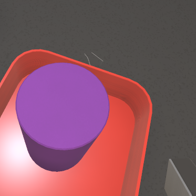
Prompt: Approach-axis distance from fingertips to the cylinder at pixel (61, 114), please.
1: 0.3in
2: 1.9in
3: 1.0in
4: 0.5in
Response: 3

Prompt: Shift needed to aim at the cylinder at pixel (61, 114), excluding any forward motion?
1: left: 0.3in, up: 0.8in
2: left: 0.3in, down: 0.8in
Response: 1

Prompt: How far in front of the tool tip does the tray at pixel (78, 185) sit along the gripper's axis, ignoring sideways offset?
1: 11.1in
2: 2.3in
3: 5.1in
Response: 2

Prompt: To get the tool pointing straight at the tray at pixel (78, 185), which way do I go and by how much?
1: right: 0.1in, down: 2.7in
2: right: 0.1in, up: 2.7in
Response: 1

